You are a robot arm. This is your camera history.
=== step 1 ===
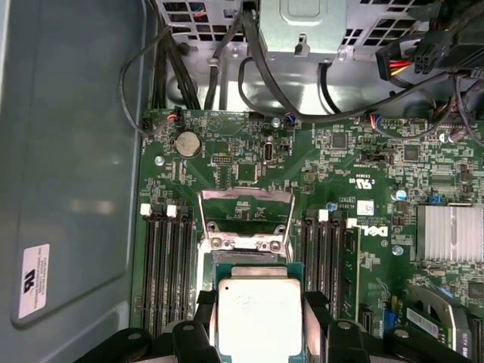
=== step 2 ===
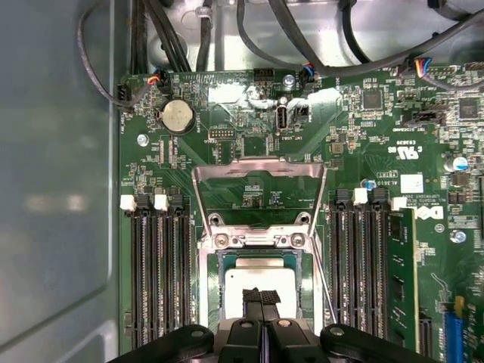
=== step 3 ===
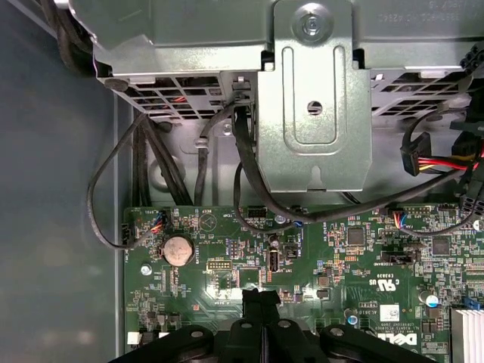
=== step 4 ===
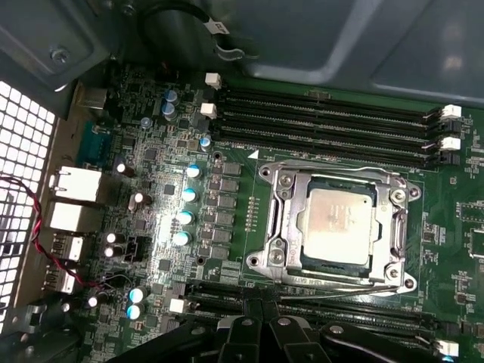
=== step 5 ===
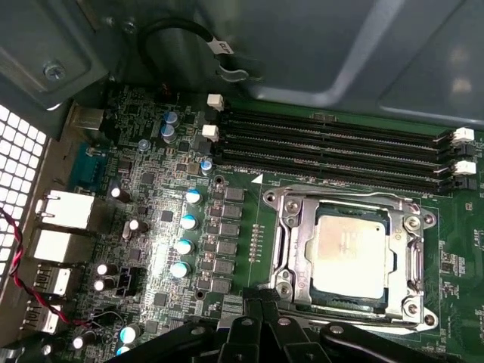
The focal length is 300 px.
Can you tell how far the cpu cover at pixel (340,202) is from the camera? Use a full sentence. The cpu cover at pixel (340,202) lies at roughly 17.3 cm from the camera.
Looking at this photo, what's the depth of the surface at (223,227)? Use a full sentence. Seen from the camera, the surface at (223,227) lies at a depth of 16.8 cm.
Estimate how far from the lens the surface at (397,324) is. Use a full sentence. The z-distance from the camera to the surface at (397,324) is 16.0 cm.
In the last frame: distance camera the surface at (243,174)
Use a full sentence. The surface at (243,174) lies at roughly 18.2 cm from the camera.
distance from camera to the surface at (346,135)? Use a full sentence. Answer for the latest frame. The picture puts the surface at (346,135) at a depth of 18.8 cm.
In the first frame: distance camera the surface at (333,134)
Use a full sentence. In camera coordinates, the surface at (333,134) has a depth of 24.4 cm.
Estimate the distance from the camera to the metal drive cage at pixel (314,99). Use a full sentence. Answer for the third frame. The depth at the metal drive cage at pixel (314,99) is 12.7 cm.
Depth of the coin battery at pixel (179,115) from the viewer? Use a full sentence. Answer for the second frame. The range from the camera to the coin battery at pixel (179,115) is 18.7 cm.
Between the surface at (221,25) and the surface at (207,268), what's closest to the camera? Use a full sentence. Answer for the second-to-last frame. Between the surface at (221,25) and the surface at (207,268), the lens is nearest to the surface at (221,25).
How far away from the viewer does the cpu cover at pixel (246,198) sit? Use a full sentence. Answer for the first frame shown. From where the picture was taken, the cpu cover at pixel (246,198) is about 24.3 cm away.
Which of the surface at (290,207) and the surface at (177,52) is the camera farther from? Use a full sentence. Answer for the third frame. Of the two, the surface at (290,207) and the surface at (177,52), the farther is the surface at (290,207).
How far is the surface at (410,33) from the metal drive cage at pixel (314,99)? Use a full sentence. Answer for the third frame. The estimated distance from the metal drive cage at pixel (314,99) to the surface at (410,33) is 5.0 cm.
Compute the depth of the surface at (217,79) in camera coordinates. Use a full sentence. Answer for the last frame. In camera coordinates, the surface at (217,79) has a depth of 18.2 cm.
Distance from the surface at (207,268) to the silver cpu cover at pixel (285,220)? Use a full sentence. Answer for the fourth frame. The real-world distance between the silver cpu cover at pixel (285,220) and the surface at (207,268) is approximately 5.5 cm.
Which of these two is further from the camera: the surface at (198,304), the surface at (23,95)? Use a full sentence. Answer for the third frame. Of the pair the surface at (198,304) and the surface at (23,95), the one farther out is the surface at (198,304).
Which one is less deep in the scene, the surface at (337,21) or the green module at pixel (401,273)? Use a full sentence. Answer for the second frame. Looking at the surface at (337,21) and the green module at pixel (401,273), what sits nearer the lens is the green module at pixel (401,273).
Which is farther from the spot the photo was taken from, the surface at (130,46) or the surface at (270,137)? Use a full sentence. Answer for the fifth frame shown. Comparing the surface at (130,46) with the surface at (270,137), the object at greater depth is the surface at (270,137).
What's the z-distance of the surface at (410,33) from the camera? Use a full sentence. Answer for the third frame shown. The surface at (410,33) appears at a camera distance of 12.7 cm.
